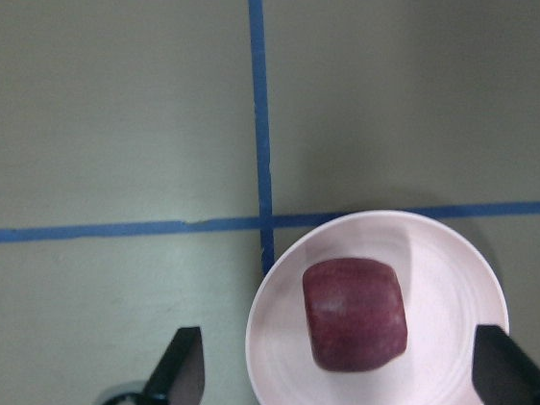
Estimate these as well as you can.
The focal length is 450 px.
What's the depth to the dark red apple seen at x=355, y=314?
27.5 centimeters.
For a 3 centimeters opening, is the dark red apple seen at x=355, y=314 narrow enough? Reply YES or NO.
NO.
